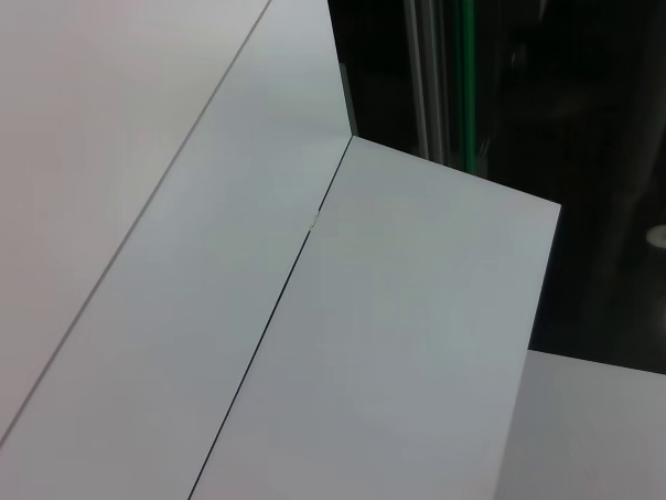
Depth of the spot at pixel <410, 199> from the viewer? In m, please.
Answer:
1.045m.
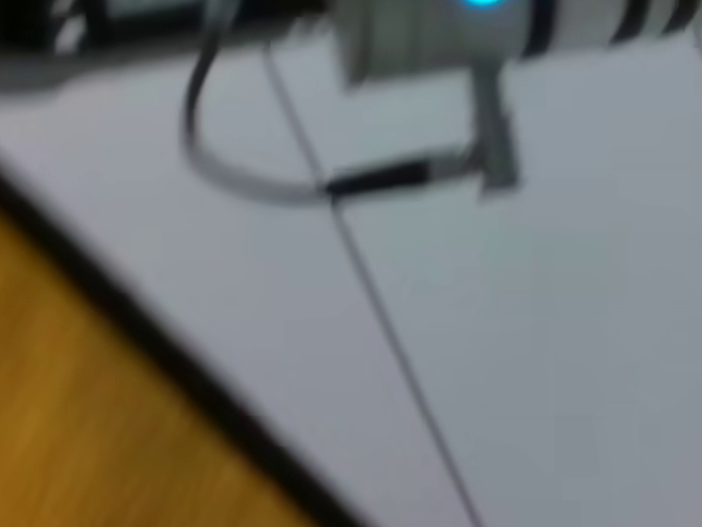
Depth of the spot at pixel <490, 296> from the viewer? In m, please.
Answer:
0.637m.
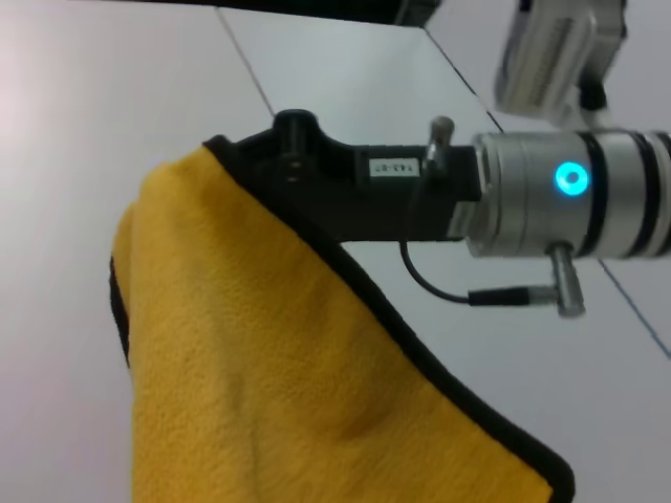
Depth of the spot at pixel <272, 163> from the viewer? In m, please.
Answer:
0.273m.
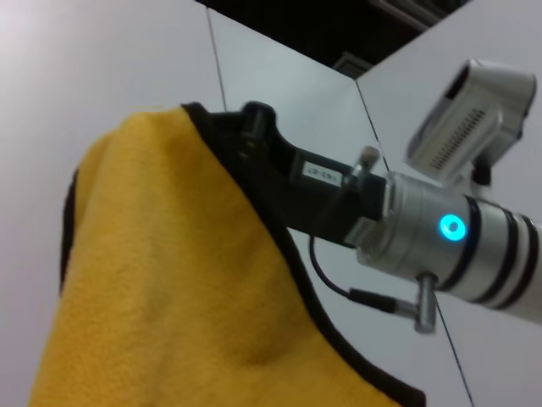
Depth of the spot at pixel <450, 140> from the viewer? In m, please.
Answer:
0.344m.
